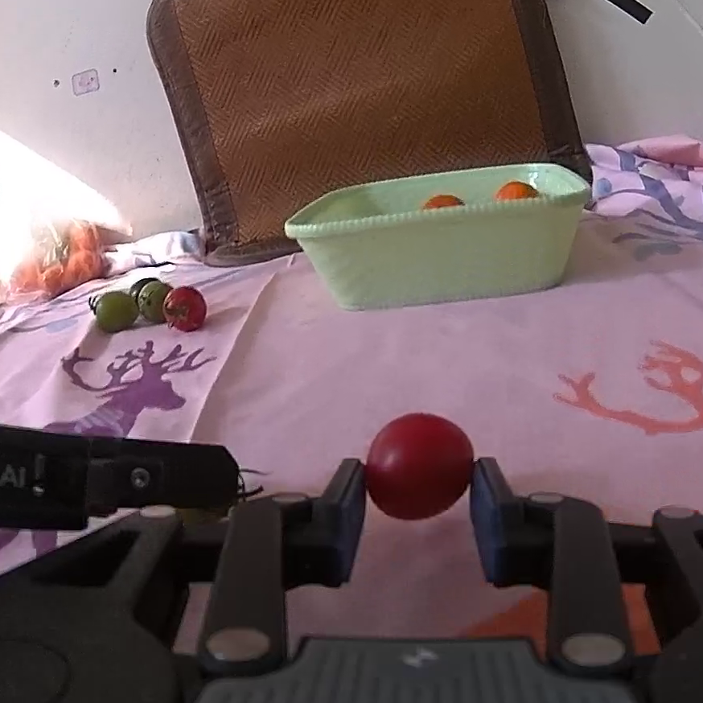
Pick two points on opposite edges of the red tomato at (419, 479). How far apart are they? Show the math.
Real span: about 2.6 cm
Edges: (419, 413), (419, 520)
Span in the image = 520 - 413 = 107 px
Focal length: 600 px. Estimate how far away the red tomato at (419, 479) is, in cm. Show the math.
Depth = focal length * real span / span in the image = 600 * 2.6 / 107 = 14.6 cm
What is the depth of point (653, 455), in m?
0.185
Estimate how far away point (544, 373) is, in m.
0.242
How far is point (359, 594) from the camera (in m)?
0.153
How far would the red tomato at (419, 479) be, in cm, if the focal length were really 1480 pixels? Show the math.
Depth = focal length * real span / span in the image = 1480 * 2.6 / 107 = 36.0 cm
